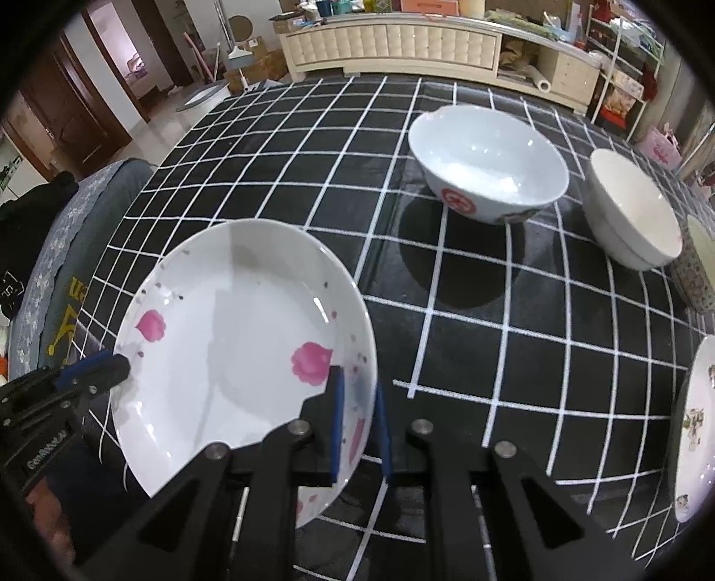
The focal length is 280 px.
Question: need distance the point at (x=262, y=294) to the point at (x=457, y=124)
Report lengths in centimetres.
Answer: 19.4

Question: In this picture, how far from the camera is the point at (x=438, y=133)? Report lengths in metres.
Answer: 0.172

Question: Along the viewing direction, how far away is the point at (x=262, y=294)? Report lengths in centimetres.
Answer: 15.8

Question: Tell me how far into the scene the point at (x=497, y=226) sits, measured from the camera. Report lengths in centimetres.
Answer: 18.5

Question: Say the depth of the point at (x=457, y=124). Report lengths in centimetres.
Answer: 17.2

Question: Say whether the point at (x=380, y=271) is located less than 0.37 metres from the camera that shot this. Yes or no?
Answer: Yes

